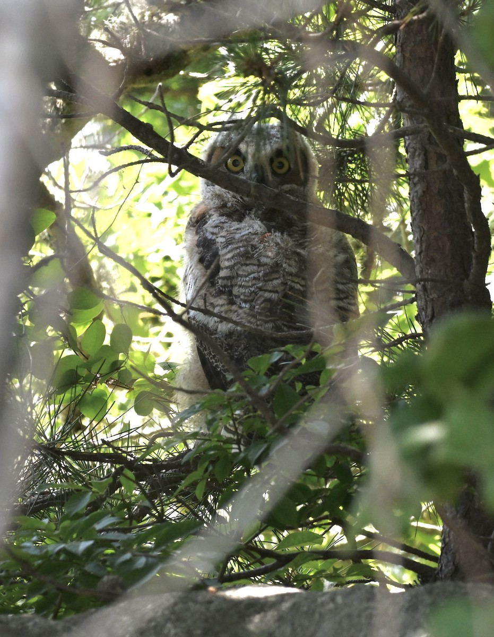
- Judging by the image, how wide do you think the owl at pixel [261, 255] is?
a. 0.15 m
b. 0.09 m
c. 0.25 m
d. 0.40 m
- c
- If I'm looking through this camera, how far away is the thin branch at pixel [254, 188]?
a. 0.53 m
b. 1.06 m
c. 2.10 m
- b
